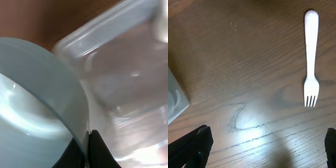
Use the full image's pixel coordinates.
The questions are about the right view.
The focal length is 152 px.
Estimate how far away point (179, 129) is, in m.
0.280
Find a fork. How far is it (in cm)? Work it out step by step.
Location: (310, 55)
Edges: (311, 9), (311, 106)
Span in pixels = 106 - 9 = 97 px
Real span ≈ 15.9 cm
Depth = focal length * real span / span in pixels = 152 * 15.9 / 97 = 24.9 cm
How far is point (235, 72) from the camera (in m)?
0.259
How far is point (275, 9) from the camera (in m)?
0.240
